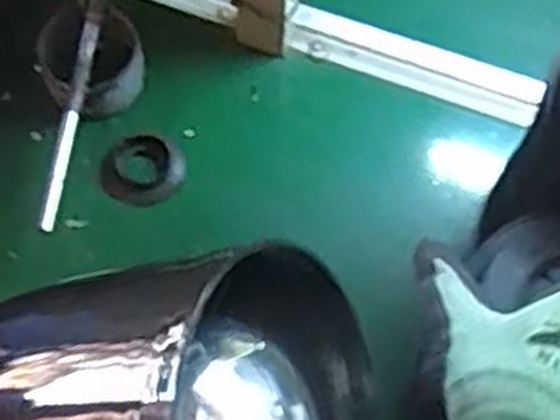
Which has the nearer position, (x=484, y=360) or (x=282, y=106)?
(x=484, y=360)

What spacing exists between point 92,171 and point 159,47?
0.116 m

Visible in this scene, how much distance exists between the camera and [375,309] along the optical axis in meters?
0.682

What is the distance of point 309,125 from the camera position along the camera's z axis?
2.345 feet

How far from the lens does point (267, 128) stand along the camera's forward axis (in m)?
0.714

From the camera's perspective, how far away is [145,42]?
28.78 inches

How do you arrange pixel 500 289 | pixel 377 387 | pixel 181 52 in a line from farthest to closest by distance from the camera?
1. pixel 181 52
2. pixel 377 387
3. pixel 500 289

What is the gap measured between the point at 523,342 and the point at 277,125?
34.7 centimetres

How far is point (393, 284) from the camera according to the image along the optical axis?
684 mm

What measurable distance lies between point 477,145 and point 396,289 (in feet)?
0.408

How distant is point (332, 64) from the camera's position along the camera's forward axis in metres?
0.728

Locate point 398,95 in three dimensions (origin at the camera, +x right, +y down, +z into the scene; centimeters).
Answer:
(9.2, -8.9, 72.1)

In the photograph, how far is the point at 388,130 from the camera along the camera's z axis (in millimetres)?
710

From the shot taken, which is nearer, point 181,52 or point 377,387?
point 377,387

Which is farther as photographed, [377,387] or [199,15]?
[199,15]

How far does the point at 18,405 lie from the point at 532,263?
0.274 m

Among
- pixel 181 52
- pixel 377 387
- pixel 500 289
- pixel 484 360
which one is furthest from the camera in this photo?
pixel 181 52

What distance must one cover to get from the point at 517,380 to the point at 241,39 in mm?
414

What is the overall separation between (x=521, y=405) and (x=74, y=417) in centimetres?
18.0

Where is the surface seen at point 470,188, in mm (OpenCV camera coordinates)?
(142, -16, 694)

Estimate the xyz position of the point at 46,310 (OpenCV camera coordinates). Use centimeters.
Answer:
(-8.3, 3.6, 33.9)

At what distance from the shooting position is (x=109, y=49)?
733mm

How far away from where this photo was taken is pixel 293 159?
70.9 centimetres
